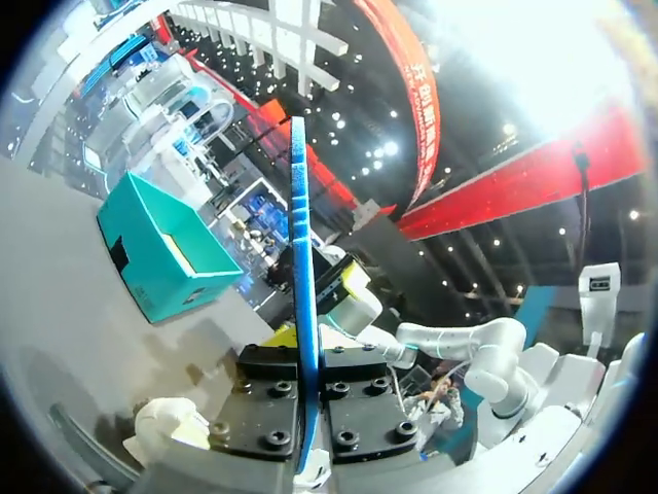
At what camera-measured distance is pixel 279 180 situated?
5.997 metres

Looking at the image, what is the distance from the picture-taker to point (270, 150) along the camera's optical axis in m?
5.867

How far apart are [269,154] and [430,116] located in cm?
449.2

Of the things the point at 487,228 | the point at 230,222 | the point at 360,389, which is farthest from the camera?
the point at 230,222

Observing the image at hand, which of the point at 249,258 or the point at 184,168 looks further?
the point at 249,258

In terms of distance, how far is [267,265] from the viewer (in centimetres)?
560.7

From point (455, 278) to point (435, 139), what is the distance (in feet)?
13.328

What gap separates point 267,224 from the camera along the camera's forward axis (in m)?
5.956

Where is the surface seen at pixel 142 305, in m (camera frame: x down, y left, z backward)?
(0.111, 0.340, -0.296)

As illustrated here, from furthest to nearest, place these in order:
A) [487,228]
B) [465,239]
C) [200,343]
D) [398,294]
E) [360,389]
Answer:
[465,239] > [487,228] > [398,294] > [200,343] > [360,389]

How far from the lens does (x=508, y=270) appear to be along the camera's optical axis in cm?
382.6

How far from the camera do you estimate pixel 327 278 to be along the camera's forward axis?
0.292 metres

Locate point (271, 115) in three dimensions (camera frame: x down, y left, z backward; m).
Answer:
(-4.042, 1.553, -5.755)

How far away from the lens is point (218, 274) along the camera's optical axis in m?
0.455

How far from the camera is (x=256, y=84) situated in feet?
17.385

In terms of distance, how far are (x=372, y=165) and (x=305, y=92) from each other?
2701 millimetres

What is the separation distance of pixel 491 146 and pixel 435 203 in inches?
72.26

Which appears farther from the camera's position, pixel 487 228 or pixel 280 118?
pixel 280 118

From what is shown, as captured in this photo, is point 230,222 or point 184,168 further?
point 230,222

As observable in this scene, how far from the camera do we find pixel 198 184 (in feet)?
14.796

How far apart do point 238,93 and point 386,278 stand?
22.953 ft

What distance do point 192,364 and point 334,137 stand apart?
623.6 centimetres

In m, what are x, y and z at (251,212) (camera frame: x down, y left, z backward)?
(-0.955, 1.996, -5.884)
